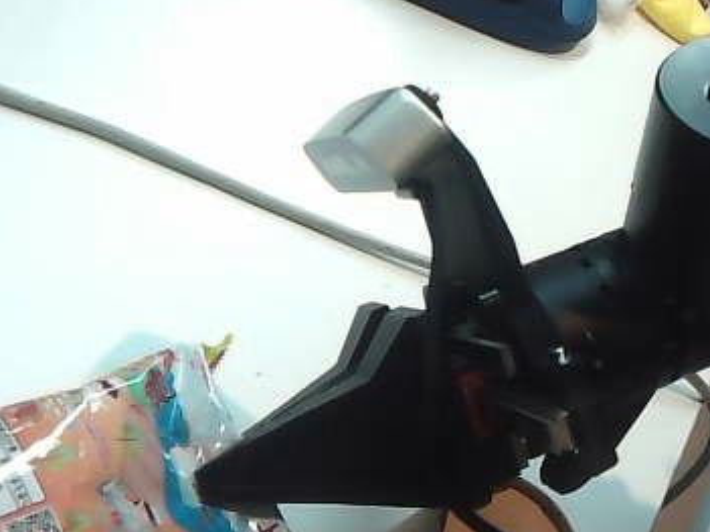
Query: I need the actual distance from the surface at (249, 233) to the surface at (55, 83), not the on-screen one. Measure in cm.
Result: 12.9 centimetres
Query: The surface at (539, 338) is how far from the surface at (98, 393)? Measure in cm.
Result: 12.9 centimetres
Query: Estimate the camera's range to the surface at (98, 393). Measure in cm.
Result: 27.3 centimetres
